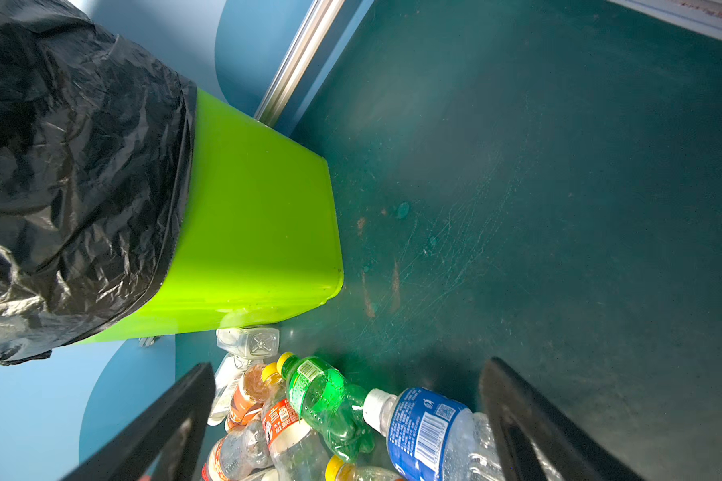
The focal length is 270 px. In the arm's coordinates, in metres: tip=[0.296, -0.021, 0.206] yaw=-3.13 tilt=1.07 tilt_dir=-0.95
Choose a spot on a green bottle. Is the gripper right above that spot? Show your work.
Green bottle: pixel (323, 399)
Going straight down, the gripper lands at: (511, 341)
Error right in the image ≈ -0.178 m
Error up in the image ≈ -0.059 m
Image right, in the arm's axes = (cos(yaw), sin(yaw)) = (cos(-3.13), sin(-3.13)) = (-1.000, -0.012)
Image up, in the arm's axes = (-sin(yaw), cos(yaw)) = (0.012, -1.000)
Move = error right × image right + error up × image up = -0.178 × (-1.000, -0.012) + (-0.059) × (0.012, -1.000) = (0.177, 0.061) m
Target = tip + move = (0.296, -0.021) + (0.177, 0.061) = (0.473, 0.040) m
Length of the move = √(0.177² + 0.061²) = 0.187 m
Lined up (within 0.02 m)? 0.187 ≥ 0.02, so no
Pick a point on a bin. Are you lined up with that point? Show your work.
Bin: pixel (251, 217)
Going straight down, the gripper lands at: (511, 341)
Error right in the image ≈ -0.207 m
Error up in the image ≈ 0.124 m
Image right, in the arm's axes = (cos(yaw), sin(yaw)) = (cos(-3.13), sin(-3.13)) = (-1.000, -0.012)
Image up, in the arm's axes = (-sin(yaw), cos(yaw)) = (0.012, -1.000)
Move = error right × image right + error up × image up = -0.207 × (-1.000, -0.012) + 0.124 × (0.012, -1.000) = (0.208, -0.122) m
Target = tip + move = (0.296, -0.021) + (0.208, -0.122) = (0.504, -0.143) m
Length of the move = √(0.208² + (-0.122)²) = 0.241 m
Lined up (within 0.02 m)? 0.241 ≥ 0.02, so no
